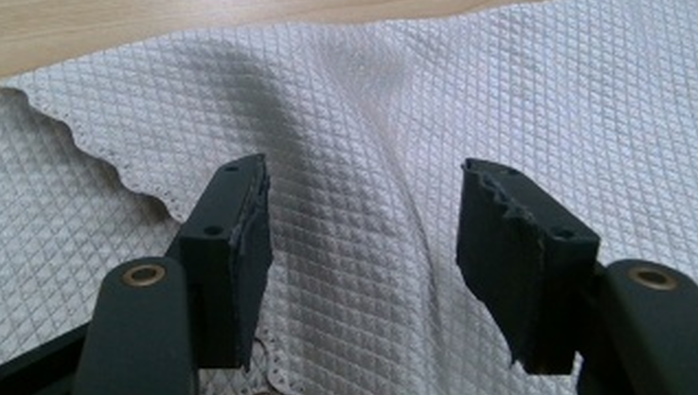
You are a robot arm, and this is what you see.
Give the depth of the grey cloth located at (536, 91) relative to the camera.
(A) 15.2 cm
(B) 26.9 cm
(A) 15.2 cm
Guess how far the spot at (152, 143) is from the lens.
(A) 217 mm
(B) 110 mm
(B) 110 mm
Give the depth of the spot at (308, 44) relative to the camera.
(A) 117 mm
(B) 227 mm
(A) 117 mm
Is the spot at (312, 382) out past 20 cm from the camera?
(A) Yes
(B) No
(B) No
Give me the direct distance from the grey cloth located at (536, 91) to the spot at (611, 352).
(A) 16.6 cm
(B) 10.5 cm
(B) 10.5 cm
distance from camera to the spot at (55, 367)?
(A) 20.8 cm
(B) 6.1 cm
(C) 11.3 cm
(B) 6.1 cm
